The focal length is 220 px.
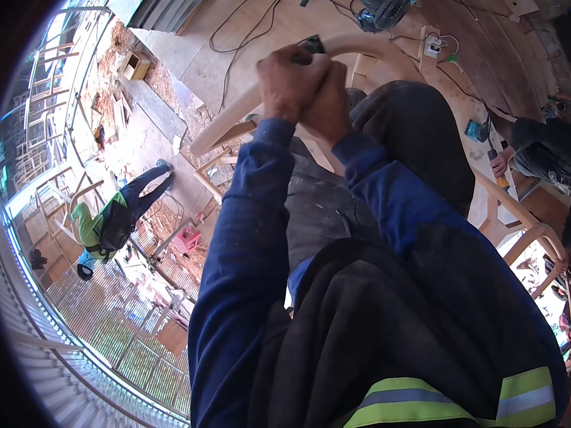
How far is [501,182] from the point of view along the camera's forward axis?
66.3cm

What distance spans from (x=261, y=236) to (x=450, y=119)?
0.321m

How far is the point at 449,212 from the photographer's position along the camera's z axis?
248 mm

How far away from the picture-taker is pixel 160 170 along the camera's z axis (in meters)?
2.055

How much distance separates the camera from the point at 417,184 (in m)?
0.273

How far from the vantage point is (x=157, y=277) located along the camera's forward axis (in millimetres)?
1882

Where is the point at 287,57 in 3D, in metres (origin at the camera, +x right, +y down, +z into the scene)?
(-0.006, -0.203, 0.233)

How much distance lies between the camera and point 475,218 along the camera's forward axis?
1.092 meters

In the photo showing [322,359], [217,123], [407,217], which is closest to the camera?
[322,359]

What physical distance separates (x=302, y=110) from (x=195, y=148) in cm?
32.3

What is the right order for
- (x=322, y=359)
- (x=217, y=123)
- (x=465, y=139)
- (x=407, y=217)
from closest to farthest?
(x=322, y=359) < (x=407, y=217) < (x=217, y=123) < (x=465, y=139)

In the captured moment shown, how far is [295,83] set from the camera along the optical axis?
243 millimetres

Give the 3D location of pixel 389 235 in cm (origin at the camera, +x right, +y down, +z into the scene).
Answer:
(15.2, 3.1, 29.6)

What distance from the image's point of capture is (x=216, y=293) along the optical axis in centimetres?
22.1

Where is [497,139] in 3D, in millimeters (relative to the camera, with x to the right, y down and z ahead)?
(1226, -468, 778)

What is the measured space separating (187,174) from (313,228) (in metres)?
2.163

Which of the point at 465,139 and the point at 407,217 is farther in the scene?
the point at 465,139

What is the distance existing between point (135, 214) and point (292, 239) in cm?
170.3

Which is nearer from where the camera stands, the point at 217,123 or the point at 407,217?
the point at 407,217

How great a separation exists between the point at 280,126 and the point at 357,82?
1.892ft

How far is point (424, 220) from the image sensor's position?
0.247 meters

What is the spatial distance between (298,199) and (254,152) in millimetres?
392
